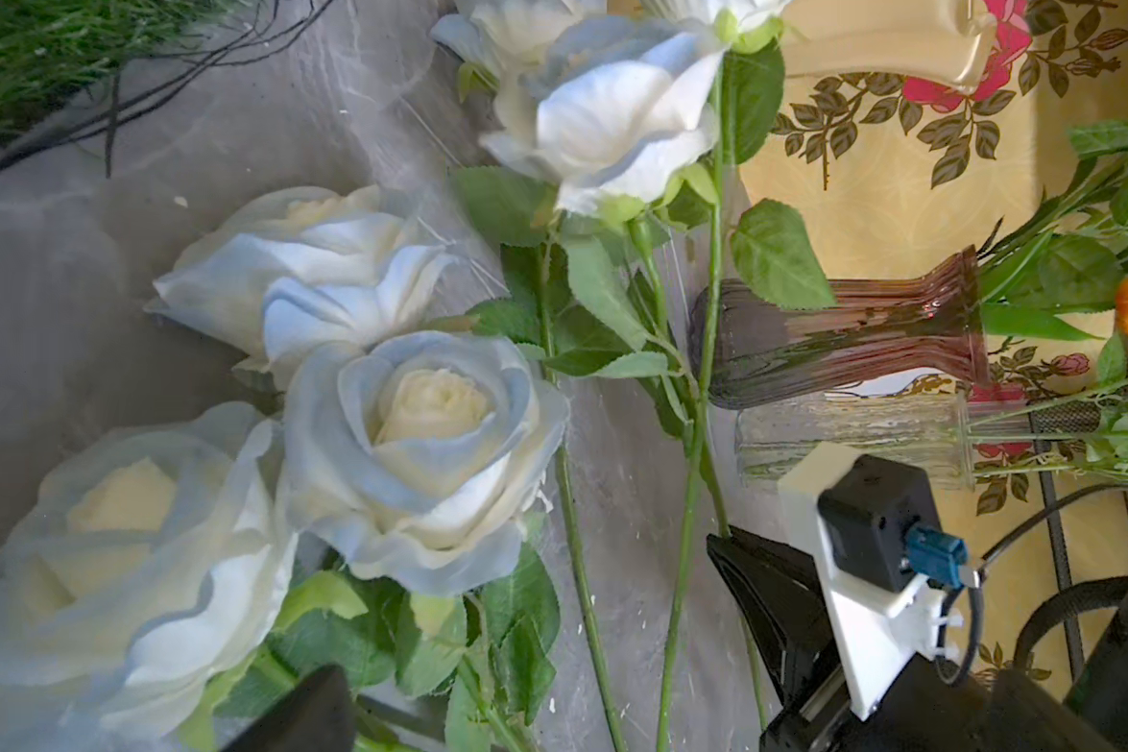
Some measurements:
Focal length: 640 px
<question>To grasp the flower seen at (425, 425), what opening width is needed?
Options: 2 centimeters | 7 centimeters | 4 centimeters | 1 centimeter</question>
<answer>7 centimeters</answer>
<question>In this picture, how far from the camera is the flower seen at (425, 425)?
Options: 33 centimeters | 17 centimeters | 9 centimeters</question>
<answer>17 centimeters</answer>
